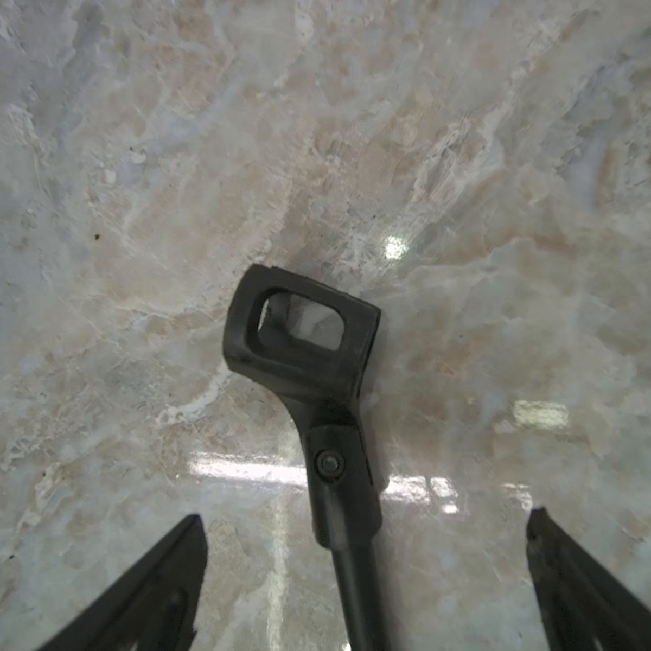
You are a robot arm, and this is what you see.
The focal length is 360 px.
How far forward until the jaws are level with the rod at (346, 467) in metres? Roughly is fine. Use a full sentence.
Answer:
To be level with the rod at (346, 467), the gripper must still advance 0.03 meters.
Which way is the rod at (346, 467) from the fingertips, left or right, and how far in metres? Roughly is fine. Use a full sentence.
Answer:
The side offset from the fingertips to the rod at (346, 467) works out to 0.01 meters left.
